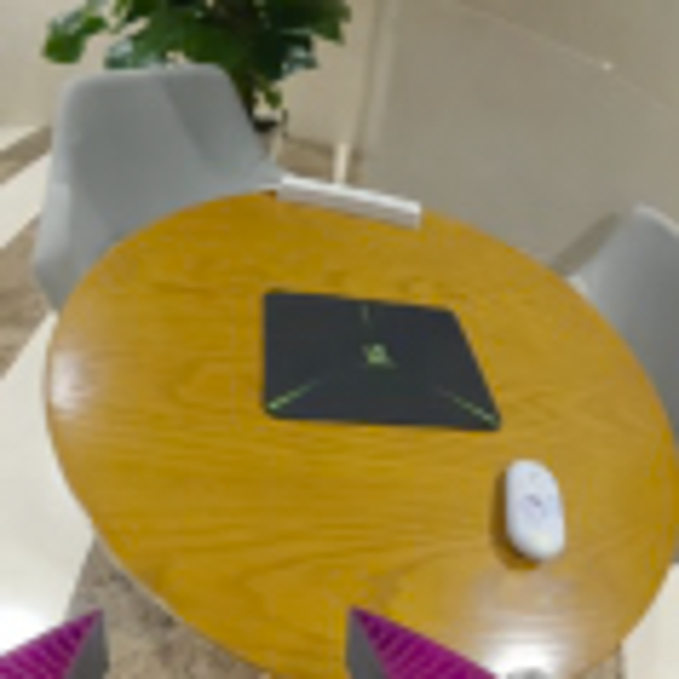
From the lens, the dark rectangular mouse mat near (371, 353) is about 55.0cm away.
Between the point at (618, 261) and the small white oval computer mouse near (532, 509), the one that lies farther from the camera is the point at (618, 261).
The estimated distance from the point at (227, 451) to the dark rectangular mouse mat near (371, 353) is 20.5cm.
Along the camera's viewing axis, the point at (284, 152) is 380.3cm out.
The distance between the lens and the point at (14, 261) is 190.3cm.
